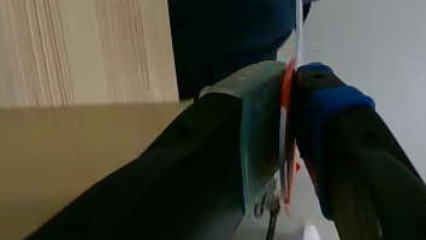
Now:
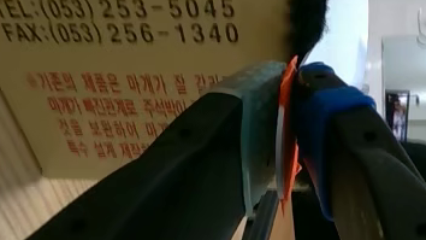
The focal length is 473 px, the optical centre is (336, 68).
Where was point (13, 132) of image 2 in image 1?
out of view
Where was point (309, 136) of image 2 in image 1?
on the gripper
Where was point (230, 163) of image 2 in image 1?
on the gripper
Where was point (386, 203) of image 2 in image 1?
on the gripper
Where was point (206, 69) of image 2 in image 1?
out of view
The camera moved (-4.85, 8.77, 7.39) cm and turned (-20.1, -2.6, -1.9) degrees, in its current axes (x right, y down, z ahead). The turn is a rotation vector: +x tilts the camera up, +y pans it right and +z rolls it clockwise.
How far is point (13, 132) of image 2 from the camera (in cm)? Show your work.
Match in image 1: out of view, so can't triangulate
Depth ≈ 15.7 cm
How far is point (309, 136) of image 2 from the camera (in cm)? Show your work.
Match in image 1: it moves with the camera, so can't triangulate
Depth ≈ 9.9 cm
